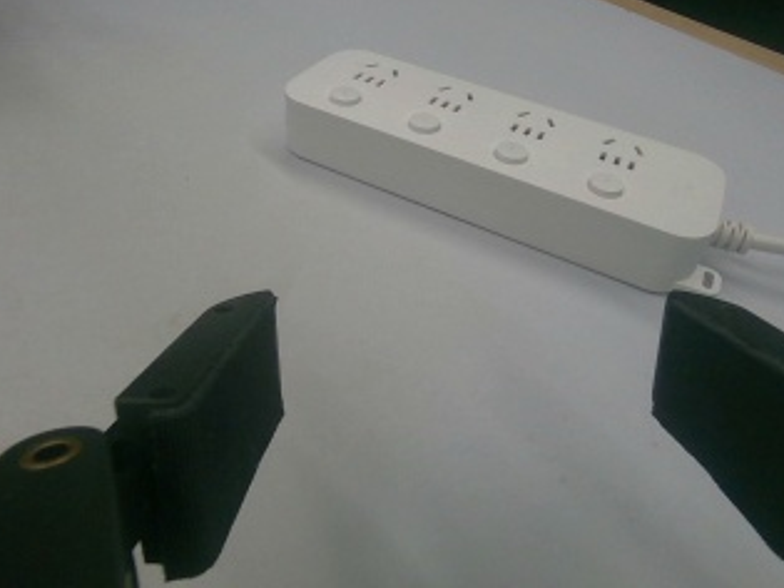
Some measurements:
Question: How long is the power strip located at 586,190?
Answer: 19.3cm.

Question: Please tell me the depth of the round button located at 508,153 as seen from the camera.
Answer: 23.2cm.

